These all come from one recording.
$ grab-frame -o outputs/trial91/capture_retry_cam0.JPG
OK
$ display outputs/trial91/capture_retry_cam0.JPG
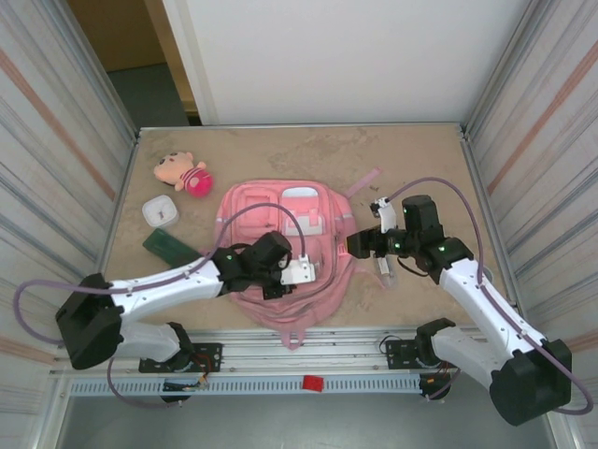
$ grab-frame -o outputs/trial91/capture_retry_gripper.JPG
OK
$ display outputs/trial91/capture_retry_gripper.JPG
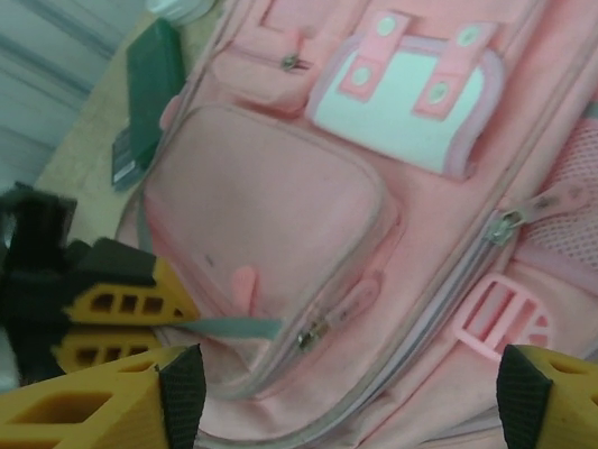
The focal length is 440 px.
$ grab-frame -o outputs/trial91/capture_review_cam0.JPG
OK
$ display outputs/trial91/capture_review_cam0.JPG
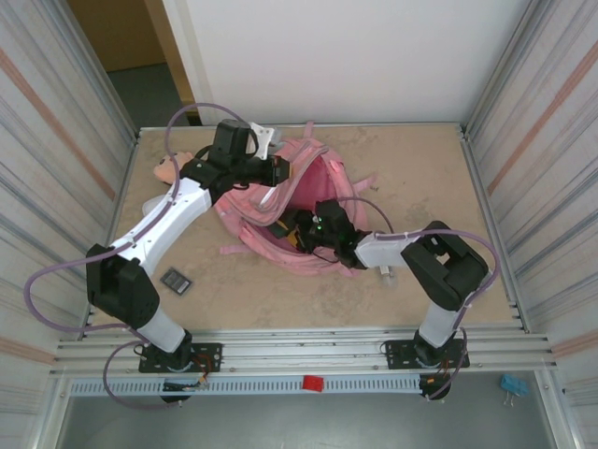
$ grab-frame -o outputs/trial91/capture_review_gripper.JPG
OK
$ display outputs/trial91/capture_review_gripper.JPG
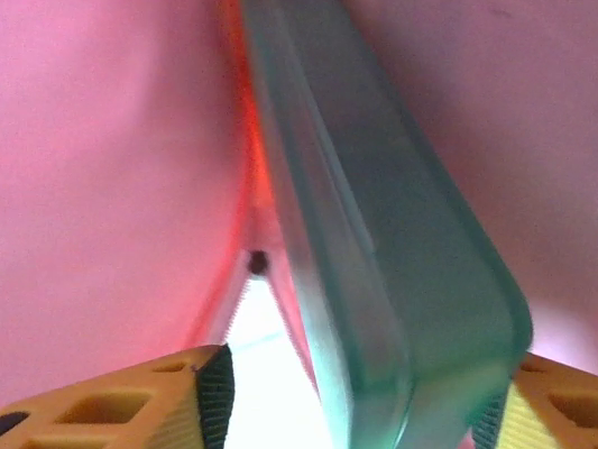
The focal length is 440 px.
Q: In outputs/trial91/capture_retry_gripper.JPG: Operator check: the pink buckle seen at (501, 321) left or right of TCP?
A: right
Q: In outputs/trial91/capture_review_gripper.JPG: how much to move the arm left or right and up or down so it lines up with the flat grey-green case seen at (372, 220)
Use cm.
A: 0.3 right and 3.7 up
